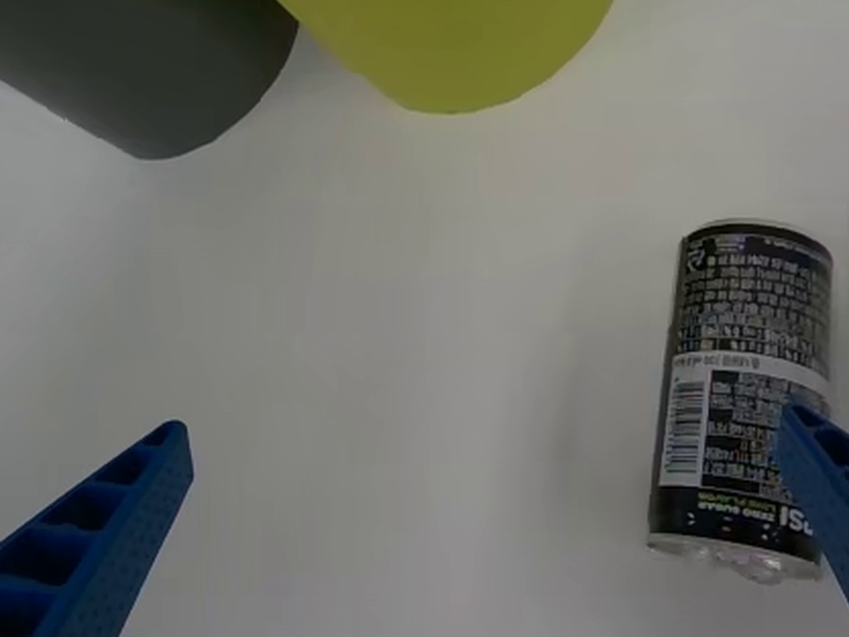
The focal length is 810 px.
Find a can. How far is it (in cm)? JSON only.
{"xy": [748, 399], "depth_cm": 23.7}
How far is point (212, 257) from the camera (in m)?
0.442
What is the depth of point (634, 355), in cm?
31.4
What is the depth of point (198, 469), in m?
0.375
